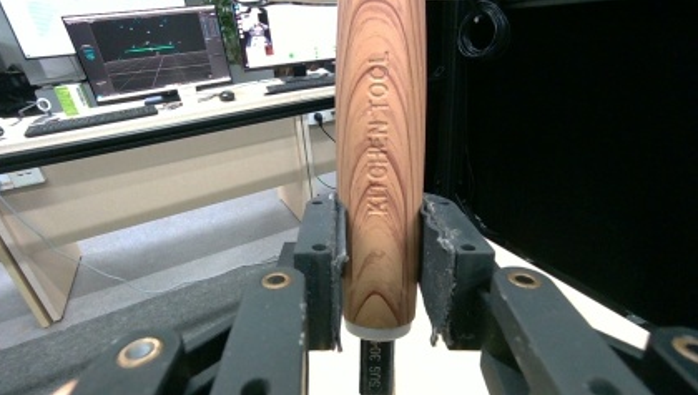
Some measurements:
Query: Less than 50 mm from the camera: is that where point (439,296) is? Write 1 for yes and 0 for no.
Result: 0
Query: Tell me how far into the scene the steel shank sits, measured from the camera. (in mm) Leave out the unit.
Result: 100
